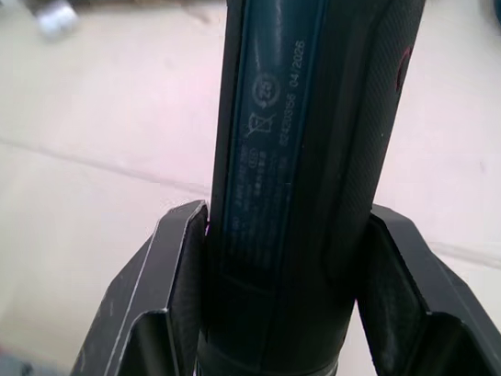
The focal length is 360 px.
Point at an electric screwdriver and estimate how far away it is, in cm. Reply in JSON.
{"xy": [318, 50], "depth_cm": 5.7}
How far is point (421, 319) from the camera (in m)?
0.06
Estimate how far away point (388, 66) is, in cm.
6.1
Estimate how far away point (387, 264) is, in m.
0.07
